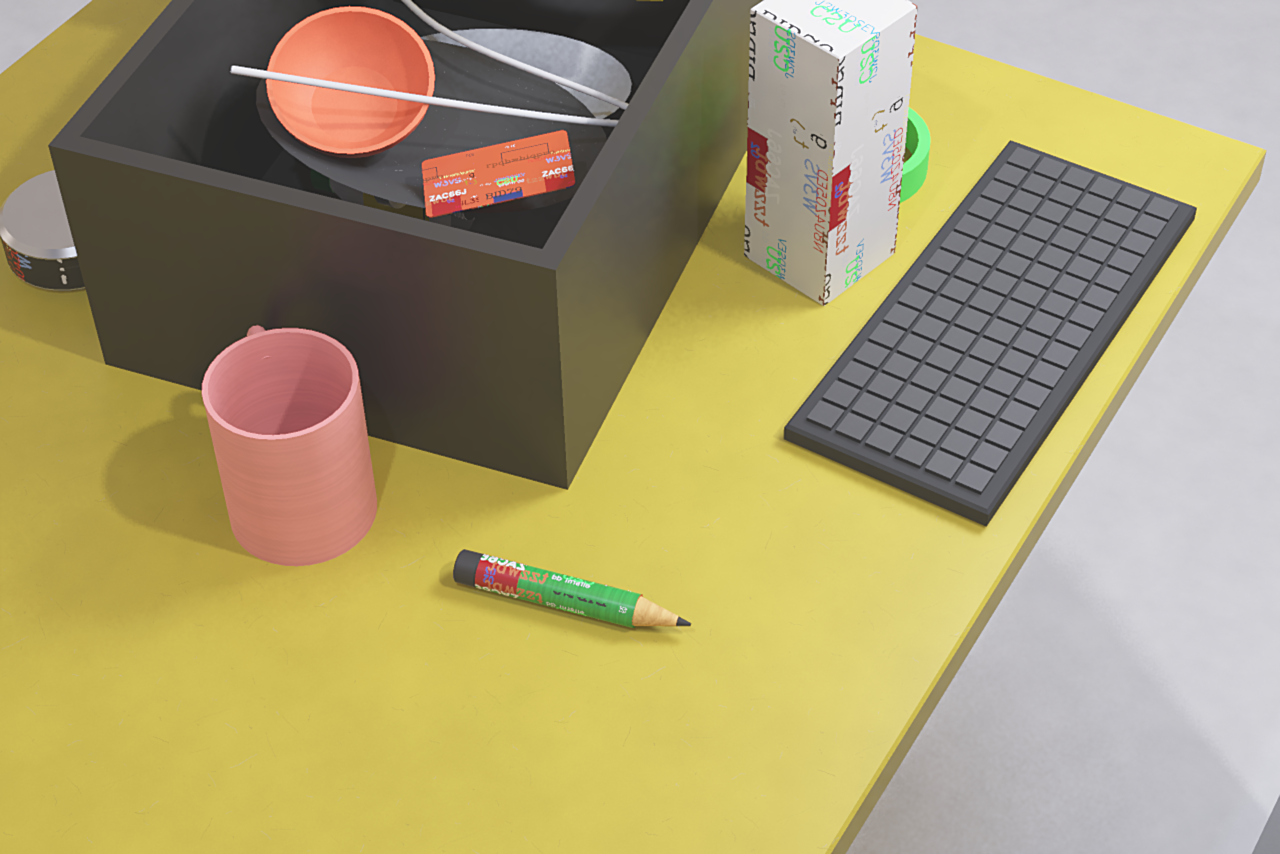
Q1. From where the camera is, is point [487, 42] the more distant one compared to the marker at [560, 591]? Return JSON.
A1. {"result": true}

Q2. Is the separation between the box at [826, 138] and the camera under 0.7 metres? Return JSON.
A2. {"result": false}

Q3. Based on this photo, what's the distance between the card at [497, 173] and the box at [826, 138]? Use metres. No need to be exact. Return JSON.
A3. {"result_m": 0.2}

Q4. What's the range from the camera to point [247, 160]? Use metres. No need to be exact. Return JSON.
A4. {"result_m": 1.5}

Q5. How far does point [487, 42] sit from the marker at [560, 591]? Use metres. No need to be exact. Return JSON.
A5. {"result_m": 0.5}

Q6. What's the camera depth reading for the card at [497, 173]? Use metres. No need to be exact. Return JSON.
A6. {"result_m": 1.3}

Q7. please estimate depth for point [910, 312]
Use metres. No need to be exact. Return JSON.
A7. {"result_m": 1.4}

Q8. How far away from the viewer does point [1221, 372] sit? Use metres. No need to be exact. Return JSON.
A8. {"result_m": 2.4}

